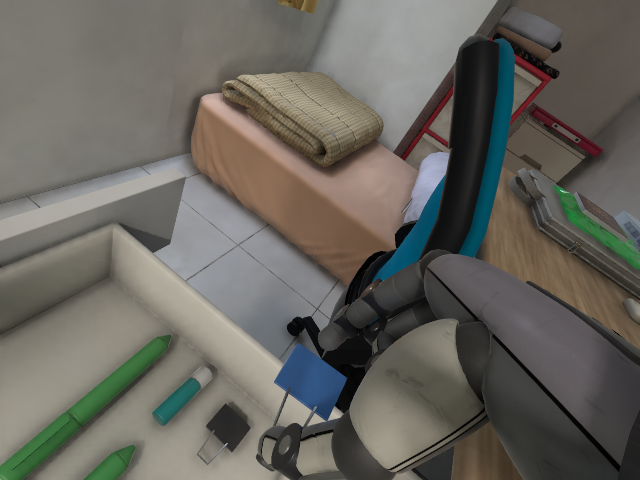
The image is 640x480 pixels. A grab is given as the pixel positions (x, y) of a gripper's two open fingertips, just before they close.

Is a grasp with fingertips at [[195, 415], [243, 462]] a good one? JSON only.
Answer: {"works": true}

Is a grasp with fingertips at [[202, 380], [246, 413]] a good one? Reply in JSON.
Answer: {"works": false, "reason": "slips"}

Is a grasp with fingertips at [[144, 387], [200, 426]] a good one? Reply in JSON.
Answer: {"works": true}

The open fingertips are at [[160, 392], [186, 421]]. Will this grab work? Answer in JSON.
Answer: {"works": true}

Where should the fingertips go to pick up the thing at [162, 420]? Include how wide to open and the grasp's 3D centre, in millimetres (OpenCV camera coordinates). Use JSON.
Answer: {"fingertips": [[166, 380], [199, 413]], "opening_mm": 36, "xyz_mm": [-108, 124, 252]}

